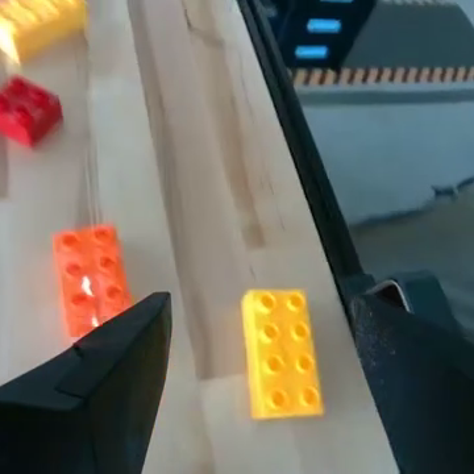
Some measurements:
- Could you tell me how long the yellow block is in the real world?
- 63 mm, roughly.
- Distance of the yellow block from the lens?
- 217 mm from the camera.
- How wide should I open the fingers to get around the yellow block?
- Approximately 35 mm.
